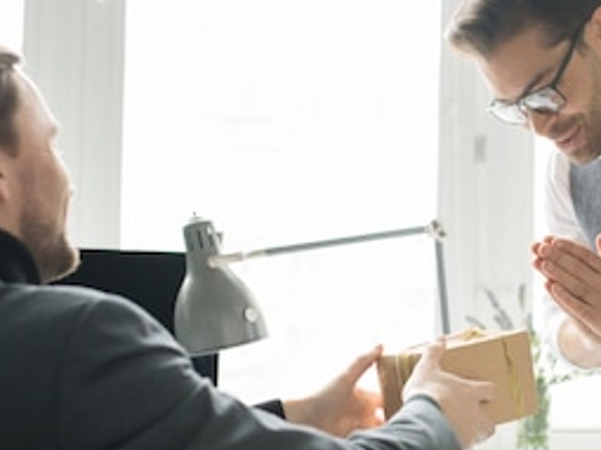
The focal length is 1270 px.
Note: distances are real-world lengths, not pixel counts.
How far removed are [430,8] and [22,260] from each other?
2048mm

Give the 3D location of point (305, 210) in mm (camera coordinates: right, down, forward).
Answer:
(13, -32, 2986)

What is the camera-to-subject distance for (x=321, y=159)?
3.00 meters

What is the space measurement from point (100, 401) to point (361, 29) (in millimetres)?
2188

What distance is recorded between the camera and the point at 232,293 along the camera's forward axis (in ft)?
5.09

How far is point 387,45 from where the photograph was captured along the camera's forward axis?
3037 millimetres

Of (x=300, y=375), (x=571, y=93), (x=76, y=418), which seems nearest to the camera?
(x=76, y=418)

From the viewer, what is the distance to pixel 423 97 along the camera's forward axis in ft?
9.94

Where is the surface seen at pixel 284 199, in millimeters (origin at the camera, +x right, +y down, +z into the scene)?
(-36, -59, 2984)

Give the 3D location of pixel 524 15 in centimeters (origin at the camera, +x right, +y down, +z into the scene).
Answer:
(32, -30, 182)

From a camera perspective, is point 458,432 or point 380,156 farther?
point 380,156

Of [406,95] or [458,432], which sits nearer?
[458,432]

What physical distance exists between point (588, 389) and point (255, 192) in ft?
3.04

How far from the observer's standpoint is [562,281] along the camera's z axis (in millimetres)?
1749

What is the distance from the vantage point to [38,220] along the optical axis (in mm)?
1250

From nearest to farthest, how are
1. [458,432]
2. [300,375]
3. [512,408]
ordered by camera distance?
[458,432] < [512,408] < [300,375]

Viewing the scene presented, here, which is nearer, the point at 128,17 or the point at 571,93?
the point at 571,93

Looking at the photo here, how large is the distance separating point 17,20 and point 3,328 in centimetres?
213

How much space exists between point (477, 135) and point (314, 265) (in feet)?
1.62

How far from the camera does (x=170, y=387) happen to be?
3.22ft

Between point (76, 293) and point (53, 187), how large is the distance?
26cm

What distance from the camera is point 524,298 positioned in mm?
2924

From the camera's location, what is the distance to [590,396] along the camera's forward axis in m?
3.01
